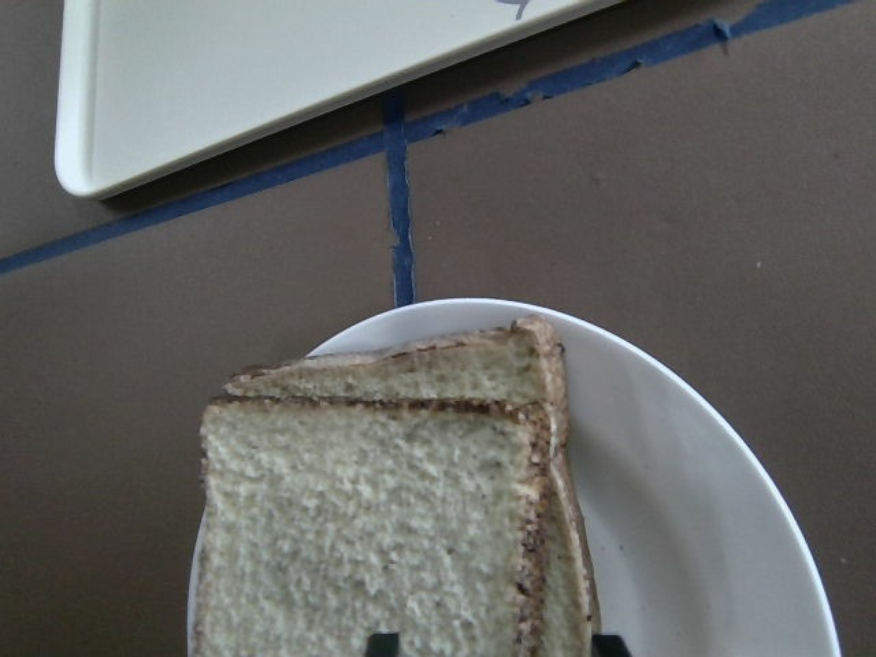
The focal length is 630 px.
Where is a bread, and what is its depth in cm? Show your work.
Position in the image: (360, 519)
Edge pixels: (205, 526), (543, 533)
Size in the image = sqrt((543 - 205)^2 + (533 - 526)^2) = 338 px
Actual size ≈ 10.1 cm
Depth = focal length * actual size / size in the image = 630 * 10.1 / 338 = 18.8 cm
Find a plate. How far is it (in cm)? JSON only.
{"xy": [704, 567], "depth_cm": 16.9}
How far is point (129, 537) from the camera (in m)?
0.29
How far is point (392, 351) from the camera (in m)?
0.20
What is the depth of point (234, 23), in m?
0.32
